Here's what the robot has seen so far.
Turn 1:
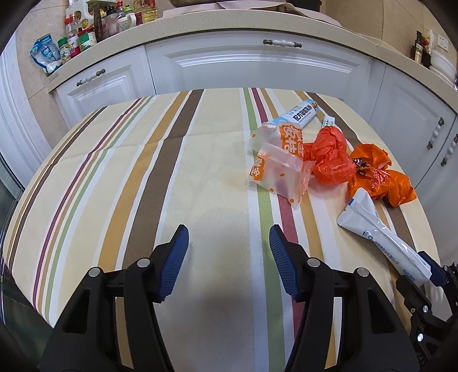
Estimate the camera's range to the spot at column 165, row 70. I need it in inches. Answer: 16.4
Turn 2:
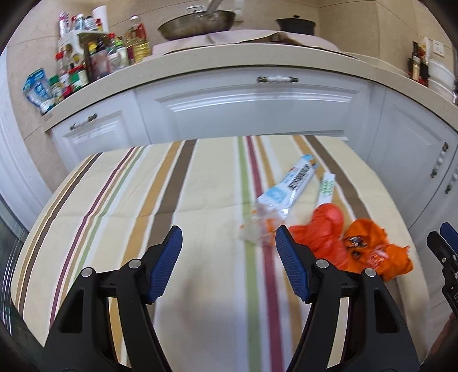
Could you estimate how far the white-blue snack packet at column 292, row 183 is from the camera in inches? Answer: 9.3
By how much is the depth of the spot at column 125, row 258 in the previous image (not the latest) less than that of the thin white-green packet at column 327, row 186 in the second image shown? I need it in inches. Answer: 4.2
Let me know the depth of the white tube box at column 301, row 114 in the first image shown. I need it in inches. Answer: 9.6
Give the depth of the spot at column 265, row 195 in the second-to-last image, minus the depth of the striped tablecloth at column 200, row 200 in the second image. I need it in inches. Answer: -3.3
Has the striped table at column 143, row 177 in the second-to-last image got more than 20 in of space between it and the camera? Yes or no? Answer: No
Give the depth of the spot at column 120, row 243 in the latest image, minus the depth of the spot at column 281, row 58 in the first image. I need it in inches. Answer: -8.5
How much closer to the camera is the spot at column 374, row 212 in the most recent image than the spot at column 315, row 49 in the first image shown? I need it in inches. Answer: 7.3
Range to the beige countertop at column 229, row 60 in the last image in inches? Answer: 14.0
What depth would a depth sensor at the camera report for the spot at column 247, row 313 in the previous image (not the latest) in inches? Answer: 4.1
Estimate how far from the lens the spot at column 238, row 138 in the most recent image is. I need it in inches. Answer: 15.5
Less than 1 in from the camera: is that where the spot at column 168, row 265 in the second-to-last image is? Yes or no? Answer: No
